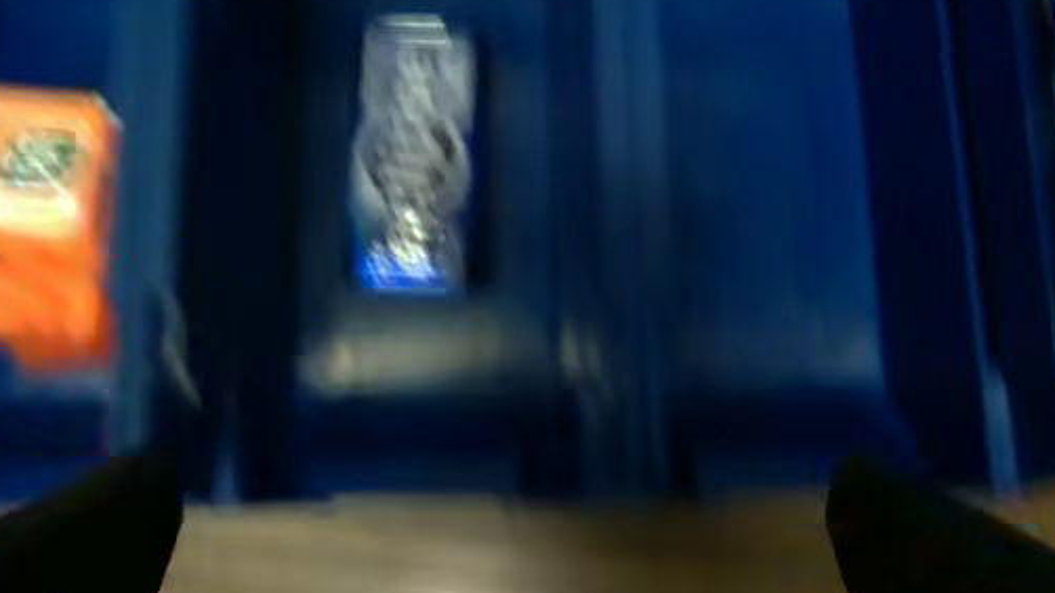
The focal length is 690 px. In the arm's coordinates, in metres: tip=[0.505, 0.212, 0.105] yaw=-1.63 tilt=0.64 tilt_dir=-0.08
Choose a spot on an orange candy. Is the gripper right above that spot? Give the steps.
Orange candy: at (24, 303)
Where the gripper would land: (507, 389)
Gap right in the image ≈ -0.120 m
Gap up in the image ≈ 0.021 m
Image right, in the arm's axes = (cos(yaw), sin(yaw)) = (cos(-1.63), sin(-1.63)) = (-0.059, -0.998)
Image up, in the arm's axes = (-sin(yaw), cos(yaw)) = (0.998, -0.059)
Move = gap right * image right + gap up * image up = -0.120 * (-0.059, -0.998) + 0.021 * (0.998, -0.059) = (0.028, 0.119) m
New position = tip + move = (0.505, 0.212) + (0.028, 0.119) = (0.533, 0.331) m
Distance to move = sqrt(0.028^2 + 0.119^2) = 0.122 m
Lined up (within 0.02 m)? 0.122 >= 0.02, so no
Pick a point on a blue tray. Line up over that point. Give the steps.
Blue tray: at (803, 226)
Where the gripper would land: (507, 389)
Gap right in the image ≈ 0.093 m
Gap up in the image ≈ 0.053 m
Image right, in the arm's axes = (cos(yaw), sin(yaw)) = (cos(-1.63), sin(-1.63)) = (-0.059, -0.998)
Image up, in the arm's axes = (-sin(yaw), cos(yaw)) = (0.998, -0.059)
Move = gap right * image right + gap up * image up = 0.093 * (-0.059, -0.998) + 0.053 * (0.998, -0.059) = (0.047, -0.096) m
New position = tip + move = (0.505, 0.212) + (0.047, -0.096) = (0.552, 0.116) m
Distance to move = sqrt(0.047^2 + (-0.096)^2) = 0.107 m
Lined up already (within 0.02 m)? 0.107 >= 0.02, so no
